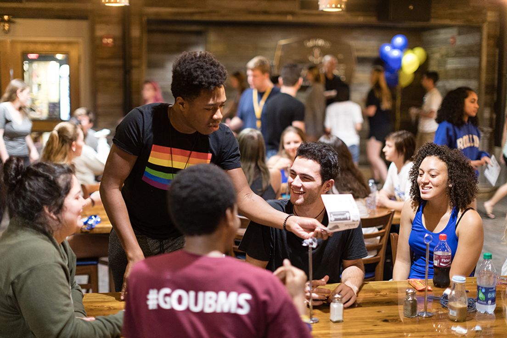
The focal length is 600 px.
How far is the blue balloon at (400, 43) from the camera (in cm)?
953.1
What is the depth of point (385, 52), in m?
9.62
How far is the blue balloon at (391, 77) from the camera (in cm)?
985.2
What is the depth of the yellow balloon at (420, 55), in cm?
998.4
